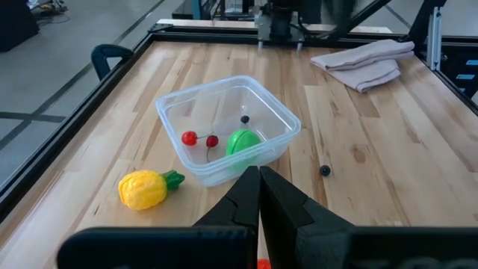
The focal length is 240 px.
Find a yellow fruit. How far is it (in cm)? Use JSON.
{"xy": [145, 185], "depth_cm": 29.0}
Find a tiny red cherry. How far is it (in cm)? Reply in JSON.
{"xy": [190, 135], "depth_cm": 38.7}
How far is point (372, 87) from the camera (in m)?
0.522
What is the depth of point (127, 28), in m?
3.389
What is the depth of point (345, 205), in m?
0.315
